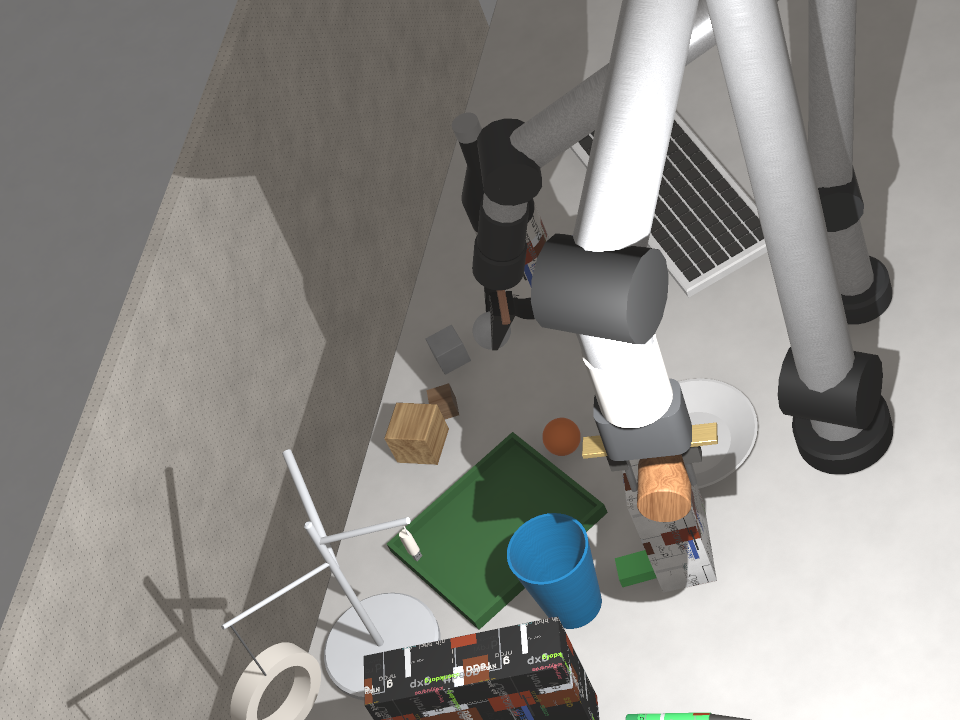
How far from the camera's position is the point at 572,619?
246.9 centimetres

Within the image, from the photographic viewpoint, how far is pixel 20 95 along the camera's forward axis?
4.414 m

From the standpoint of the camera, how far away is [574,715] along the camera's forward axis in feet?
7.691

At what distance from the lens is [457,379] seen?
2743 millimetres

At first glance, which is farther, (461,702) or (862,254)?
(862,254)

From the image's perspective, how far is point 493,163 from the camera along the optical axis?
235.5 cm

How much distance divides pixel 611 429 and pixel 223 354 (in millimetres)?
1061

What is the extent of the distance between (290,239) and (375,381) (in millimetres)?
352

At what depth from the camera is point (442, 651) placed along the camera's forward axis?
2322 millimetres

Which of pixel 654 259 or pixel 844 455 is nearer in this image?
pixel 654 259

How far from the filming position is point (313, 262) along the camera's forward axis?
3.245 m

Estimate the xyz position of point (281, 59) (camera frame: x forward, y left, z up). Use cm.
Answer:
(314.7, 26.5, 40.2)

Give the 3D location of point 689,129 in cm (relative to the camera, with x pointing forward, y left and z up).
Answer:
(286.2, -25.5, 28.0)

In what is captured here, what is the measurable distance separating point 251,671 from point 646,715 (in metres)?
0.405

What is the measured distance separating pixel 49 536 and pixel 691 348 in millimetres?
749

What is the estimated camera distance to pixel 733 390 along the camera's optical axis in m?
2.592

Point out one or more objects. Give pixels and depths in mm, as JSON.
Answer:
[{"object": "cube", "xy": [444, 400], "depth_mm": 2693}]
